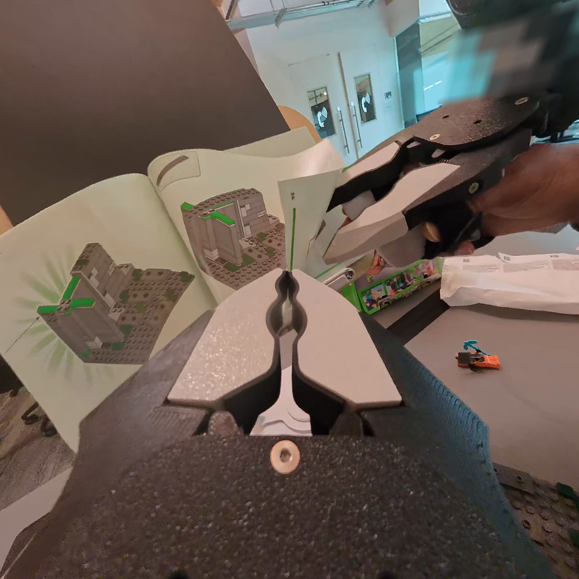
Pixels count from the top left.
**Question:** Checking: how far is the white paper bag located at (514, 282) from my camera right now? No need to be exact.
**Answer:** Its depth is about 413 millimetres.

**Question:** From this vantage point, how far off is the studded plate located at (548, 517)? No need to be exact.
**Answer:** About 189 millimetres.

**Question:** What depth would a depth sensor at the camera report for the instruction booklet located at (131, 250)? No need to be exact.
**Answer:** Roughly 206 millimetres.

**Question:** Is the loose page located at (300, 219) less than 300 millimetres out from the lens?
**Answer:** yes

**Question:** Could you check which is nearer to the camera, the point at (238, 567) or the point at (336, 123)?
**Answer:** I'd say the point at (238, 567).

